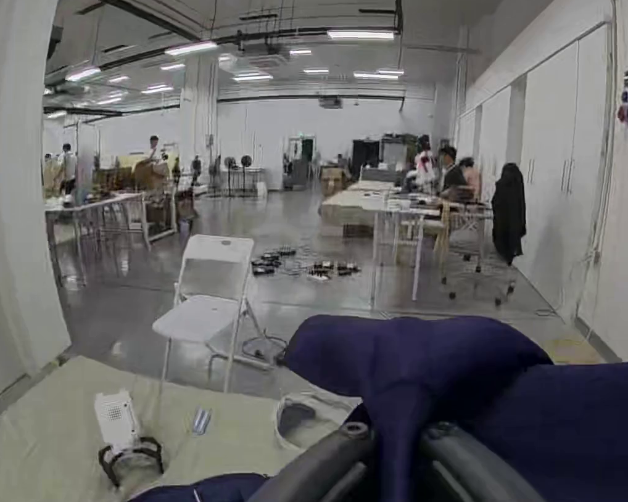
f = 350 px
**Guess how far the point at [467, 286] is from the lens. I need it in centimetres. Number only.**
298.6

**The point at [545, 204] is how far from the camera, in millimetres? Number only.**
2758

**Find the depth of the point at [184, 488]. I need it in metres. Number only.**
0.598

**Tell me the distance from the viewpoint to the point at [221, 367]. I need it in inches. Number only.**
77.2

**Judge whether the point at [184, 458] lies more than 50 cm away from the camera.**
yes

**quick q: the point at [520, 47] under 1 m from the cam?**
no

